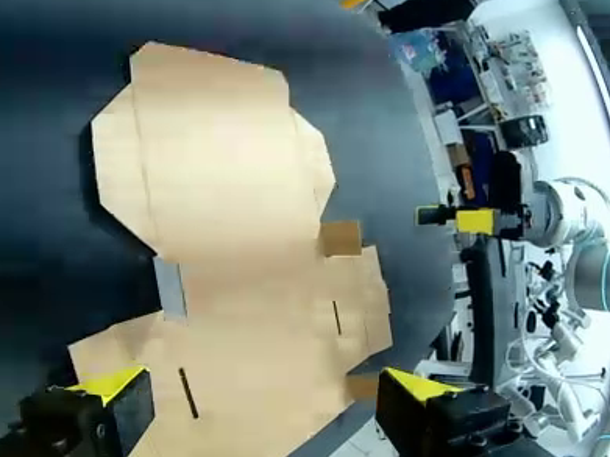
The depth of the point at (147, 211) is 8.4 inches.
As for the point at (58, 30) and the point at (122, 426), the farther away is the point at (58, 30).
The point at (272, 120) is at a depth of 12.9 inches.
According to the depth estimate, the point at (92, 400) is 2.5 inches from the camera.
